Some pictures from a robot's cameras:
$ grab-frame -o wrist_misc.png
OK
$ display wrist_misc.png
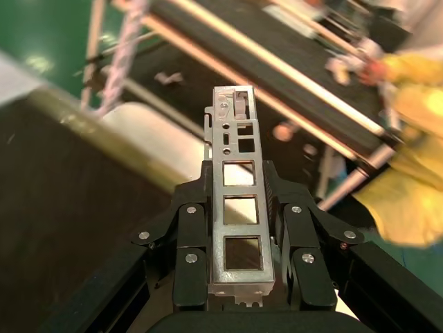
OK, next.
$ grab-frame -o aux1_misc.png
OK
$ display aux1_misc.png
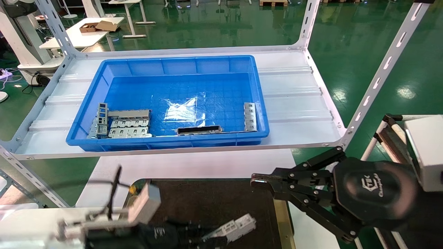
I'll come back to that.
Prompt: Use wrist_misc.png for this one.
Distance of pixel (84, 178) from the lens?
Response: 440mm

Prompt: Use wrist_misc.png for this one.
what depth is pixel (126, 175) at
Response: 480mm

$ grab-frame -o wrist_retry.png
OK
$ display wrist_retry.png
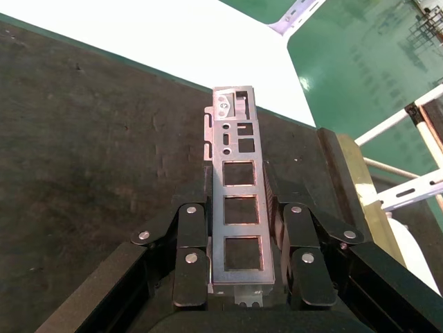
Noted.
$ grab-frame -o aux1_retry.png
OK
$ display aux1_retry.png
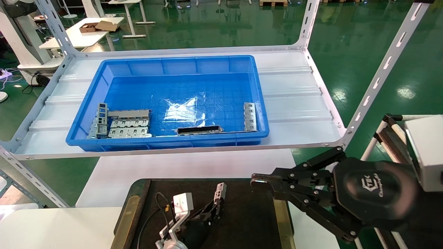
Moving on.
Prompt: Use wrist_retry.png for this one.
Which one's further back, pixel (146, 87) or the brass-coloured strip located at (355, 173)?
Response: the brass-coloured strip located at (355, 173)

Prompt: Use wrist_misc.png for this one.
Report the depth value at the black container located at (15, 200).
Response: 376mm

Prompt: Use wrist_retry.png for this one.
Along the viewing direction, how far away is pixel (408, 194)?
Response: 428mm

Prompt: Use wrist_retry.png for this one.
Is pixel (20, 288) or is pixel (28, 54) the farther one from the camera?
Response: pixel (28, 54)

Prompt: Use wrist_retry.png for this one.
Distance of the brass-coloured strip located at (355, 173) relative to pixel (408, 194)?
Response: 153mm

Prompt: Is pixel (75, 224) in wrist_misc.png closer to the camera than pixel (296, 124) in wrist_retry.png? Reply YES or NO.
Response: NO

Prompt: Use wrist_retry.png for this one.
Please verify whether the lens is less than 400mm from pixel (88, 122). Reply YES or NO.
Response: YES

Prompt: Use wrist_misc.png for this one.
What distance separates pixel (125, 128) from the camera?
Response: 549mm

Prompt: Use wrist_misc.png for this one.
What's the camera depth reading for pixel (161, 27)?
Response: 967mm

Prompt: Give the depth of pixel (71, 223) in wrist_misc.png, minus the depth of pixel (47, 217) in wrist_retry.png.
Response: 229mm

